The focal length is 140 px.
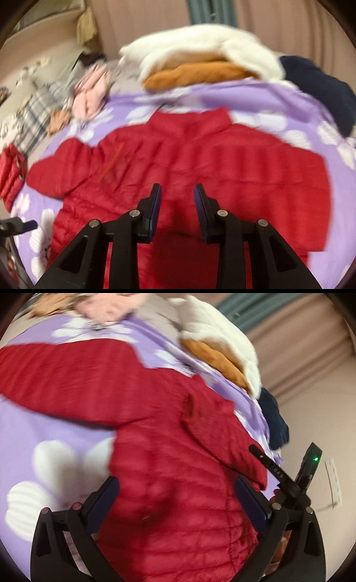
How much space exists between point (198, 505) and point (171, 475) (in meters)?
0.066

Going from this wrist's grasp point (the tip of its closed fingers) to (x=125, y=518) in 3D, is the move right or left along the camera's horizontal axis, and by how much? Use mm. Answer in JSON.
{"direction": "left", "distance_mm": 63}

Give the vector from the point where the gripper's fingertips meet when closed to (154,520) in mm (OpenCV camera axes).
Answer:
(-30, 72, 19)

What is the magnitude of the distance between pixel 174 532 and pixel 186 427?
0.179m

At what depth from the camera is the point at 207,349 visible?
0.377 m

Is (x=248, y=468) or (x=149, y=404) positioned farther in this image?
(x=248, y=468)

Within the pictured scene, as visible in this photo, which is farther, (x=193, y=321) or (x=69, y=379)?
(x=193, y=321)

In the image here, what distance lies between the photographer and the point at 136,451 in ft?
0.569

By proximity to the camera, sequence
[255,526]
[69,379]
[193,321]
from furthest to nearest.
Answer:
[193,321] > [69,379] > [255,526]

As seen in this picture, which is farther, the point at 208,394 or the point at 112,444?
the point at 208,394

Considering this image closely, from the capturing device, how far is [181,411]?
0.261 m

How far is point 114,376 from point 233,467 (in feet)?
0.992

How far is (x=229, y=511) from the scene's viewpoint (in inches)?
8.96

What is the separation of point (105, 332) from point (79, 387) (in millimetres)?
267

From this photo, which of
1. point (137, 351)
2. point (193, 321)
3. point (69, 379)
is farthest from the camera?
point (193, 321)

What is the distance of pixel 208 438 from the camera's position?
0.941 feet

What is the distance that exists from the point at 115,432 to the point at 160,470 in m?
0.083

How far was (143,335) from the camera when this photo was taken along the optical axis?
357mm

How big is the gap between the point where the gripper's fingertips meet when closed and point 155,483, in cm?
5.7

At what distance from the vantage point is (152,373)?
24.5cm

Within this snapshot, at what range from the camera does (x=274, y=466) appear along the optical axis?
0.168 metres

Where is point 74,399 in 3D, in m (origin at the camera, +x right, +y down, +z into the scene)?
(-0.131, -0.049, 0.132)

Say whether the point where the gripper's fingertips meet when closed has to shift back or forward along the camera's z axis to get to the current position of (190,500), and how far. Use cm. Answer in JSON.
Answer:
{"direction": "forward", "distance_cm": 5.8}

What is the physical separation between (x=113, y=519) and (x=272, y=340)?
149.2cm

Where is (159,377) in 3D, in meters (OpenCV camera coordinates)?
(-0.039, -0.124, 0.258)

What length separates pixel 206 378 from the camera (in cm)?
44.5

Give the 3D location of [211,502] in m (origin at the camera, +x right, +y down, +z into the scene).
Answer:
(0.056, 0.110, 0.207)
